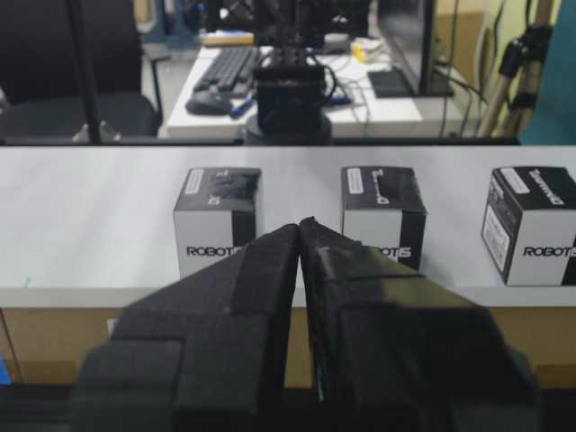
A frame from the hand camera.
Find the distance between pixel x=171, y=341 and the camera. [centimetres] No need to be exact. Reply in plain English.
The estimated depth of pixel x=171, y=341 from the camera is 8cm.

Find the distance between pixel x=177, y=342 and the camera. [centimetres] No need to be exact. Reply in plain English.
The estimated depth of pixel x=177, y=342 from the camera is 8cm.

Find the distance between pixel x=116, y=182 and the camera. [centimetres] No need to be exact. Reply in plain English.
The estimated depth of pixel x=116, y=182 from the camera is 51cm.

